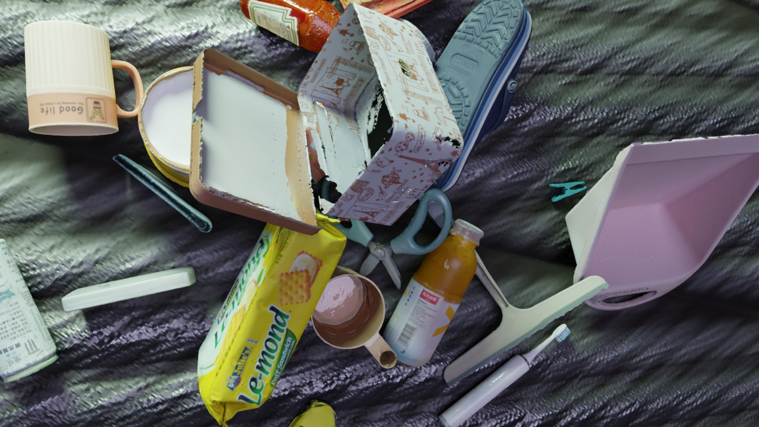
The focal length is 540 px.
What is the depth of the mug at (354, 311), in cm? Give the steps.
Edge pixels: (311, 316), (397, 359)
Actual size across the line of sight ≈ 11.5 cm
Size in pixels = sqrt((397 - 311)^2 + (359 - 316)^2) = 96 px
Depth = focal length * actual size / size in pixels = 540 * 11.5 / 96 = 64.7 cm
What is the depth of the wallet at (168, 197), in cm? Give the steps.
Edge pixels: (118, 154), (211, 230)
Actual size across the line of sight ≈ 13.3 cm
Size in pixels = sqrt((211 - 118)^2 + (230 - 154)^2) = 120 px
Depth = focal length * actual size / size in pixels = 540 * 13.3 / 120 = 59.9 cm
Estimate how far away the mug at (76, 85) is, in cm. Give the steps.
Edge pixels: (25, 82), (142, 83)
Actual size across the line of sight ≈ 12.7 cm
Size in pixels = sqrt((142 - 25)^2 + (83 - 82)^2) = 117 px
Depth = focal length * actual size / size in pixels = 540 * 12.7 / 117 = 58.6 cm
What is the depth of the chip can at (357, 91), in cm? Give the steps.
Edge pixels: (346, 10), (345, 190)
Actual size across the line of sight ≈ 21.8 cm
Size in pixels = sqrt((346 - 345)^2 + (190 - 10)^2) = 180 px
Depth = focal length * actual size / size in pixels = 540 * 21.8 / 180 = 65.4 cm
